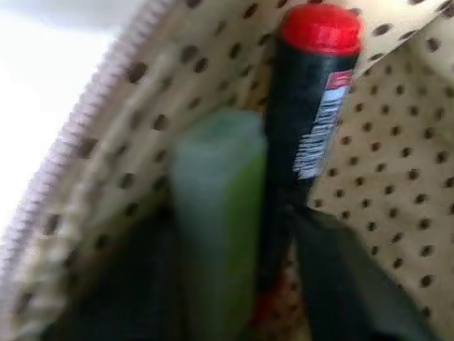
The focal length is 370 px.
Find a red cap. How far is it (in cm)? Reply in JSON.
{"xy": [314, 28], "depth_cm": 7.5}
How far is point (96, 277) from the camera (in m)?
0.077
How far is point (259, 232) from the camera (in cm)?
9.5
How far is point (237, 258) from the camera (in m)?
0.087
